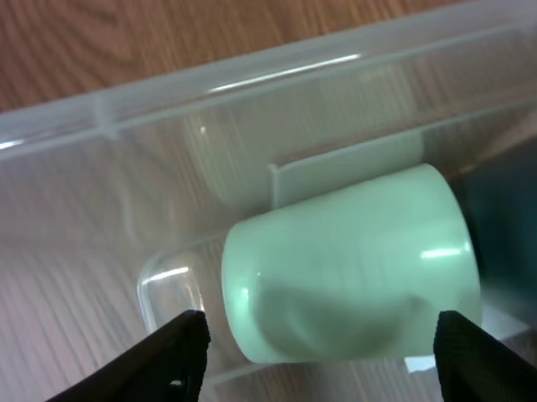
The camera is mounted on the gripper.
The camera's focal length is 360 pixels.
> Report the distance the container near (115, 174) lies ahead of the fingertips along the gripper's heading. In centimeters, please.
10.9
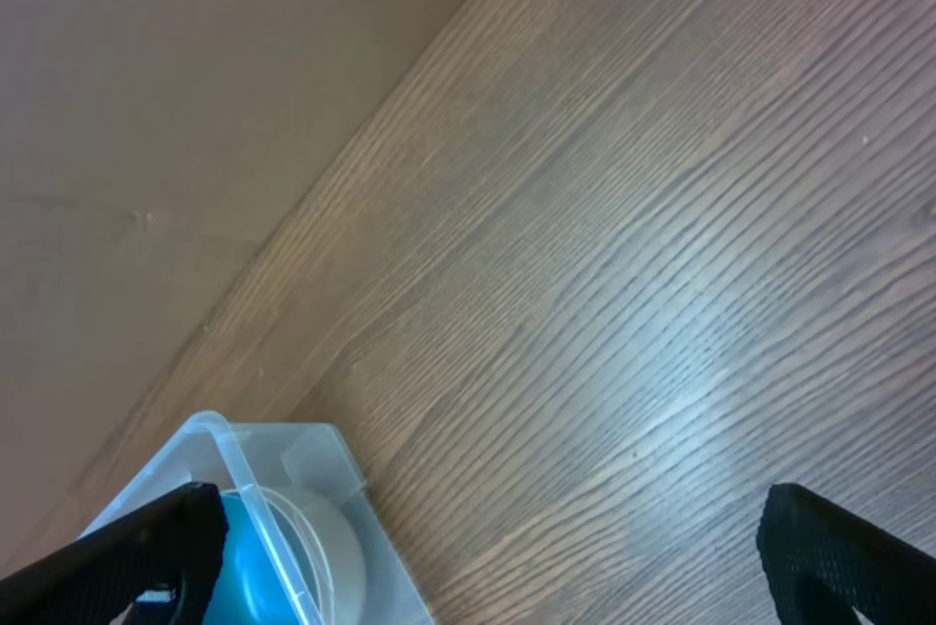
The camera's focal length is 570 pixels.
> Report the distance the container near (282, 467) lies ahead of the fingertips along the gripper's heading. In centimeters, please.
30.5
